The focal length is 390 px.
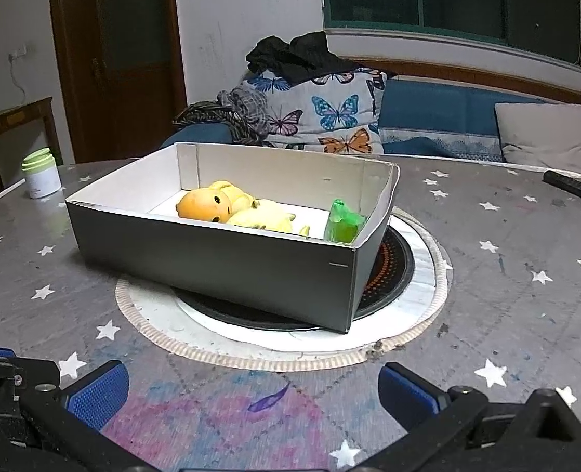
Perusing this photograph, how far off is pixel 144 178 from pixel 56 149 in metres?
2.33

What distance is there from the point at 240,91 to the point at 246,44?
482mm

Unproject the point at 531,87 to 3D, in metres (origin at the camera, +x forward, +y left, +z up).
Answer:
(2.004, -1.563, 0.982)

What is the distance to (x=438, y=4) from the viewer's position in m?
2.24

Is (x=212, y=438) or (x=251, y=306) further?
(x=251, y=306)

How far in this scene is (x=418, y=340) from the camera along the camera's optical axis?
0.835 feet

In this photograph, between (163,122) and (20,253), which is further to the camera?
(163,122)

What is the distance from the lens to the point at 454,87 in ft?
5.83

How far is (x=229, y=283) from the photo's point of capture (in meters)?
0.29

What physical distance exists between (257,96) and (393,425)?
161.1 cm

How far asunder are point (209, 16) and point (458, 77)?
1.47 m

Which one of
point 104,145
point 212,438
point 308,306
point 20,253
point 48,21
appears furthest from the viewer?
point 104,145

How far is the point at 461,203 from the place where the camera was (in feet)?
1.54

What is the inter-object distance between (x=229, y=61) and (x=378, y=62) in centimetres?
87.2

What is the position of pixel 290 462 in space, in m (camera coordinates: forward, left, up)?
(0.175, -0.002, -0.116)

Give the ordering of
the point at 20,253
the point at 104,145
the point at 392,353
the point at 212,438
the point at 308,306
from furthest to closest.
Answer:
the point at 104,145 > the point at 20,253 > the point at 308,306 > the point at 392,353 > the point at 212,438

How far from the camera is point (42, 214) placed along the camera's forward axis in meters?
0.49

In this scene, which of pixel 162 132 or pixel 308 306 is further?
pixel 162 132

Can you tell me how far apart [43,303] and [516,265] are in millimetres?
453

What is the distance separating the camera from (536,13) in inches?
82.61

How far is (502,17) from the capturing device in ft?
7.20

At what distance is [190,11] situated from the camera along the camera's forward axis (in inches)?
72.03

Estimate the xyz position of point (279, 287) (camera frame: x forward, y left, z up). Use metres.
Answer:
(0.271, 0.007, -0.036)
